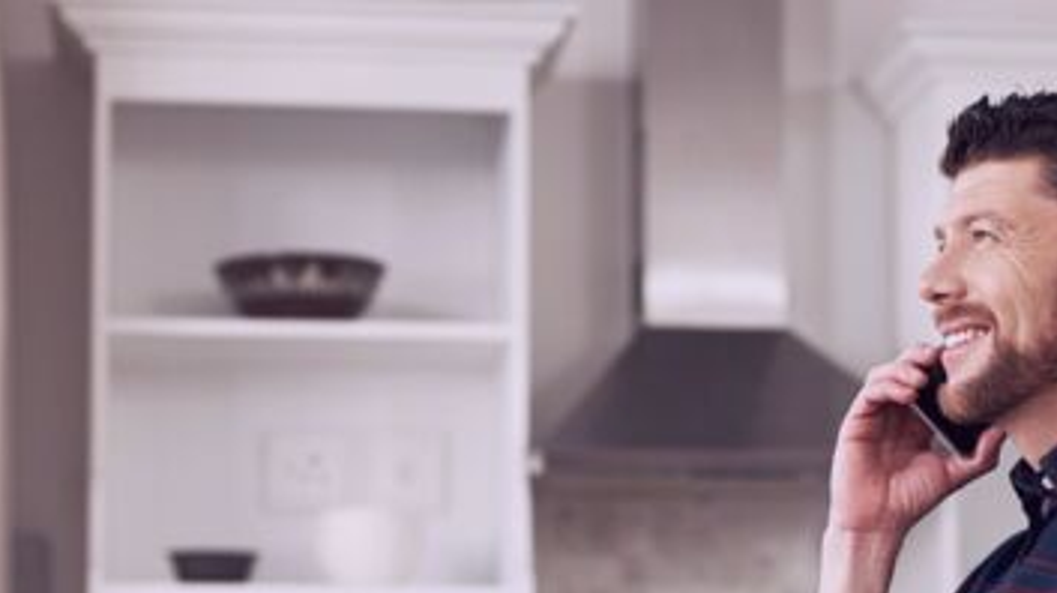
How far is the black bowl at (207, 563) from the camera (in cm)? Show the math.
Opposite edges: (168, 559), (258, 559)
Actual size ≈ 12.4 cm
Size in the image = 258 - 168 = 90 px
Focal length ≈ 2880 px
Depth = focal length × actual size / size in the image = 2880 × 12.4 / 90 = 396.8 cm
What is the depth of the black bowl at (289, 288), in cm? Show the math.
Opposite edges: (214, 274), (385, 274)
Actual size ≈ 23.8 cm
Size in the image = 385 - 214 = 171 px
Depth = focal length × actual size / size in the image = 2880 × 23.8 / 171 = 400.8 cm
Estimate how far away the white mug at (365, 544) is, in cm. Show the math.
Opposite edges: (313, 544), (418, 544)
Actual size ≈ 14.6 cm
Size in the image = 418 - 313 = 105 px
Depth = focal length × actual size / size in the image = 2880 × 14.6 / 105 = 400.5 cm
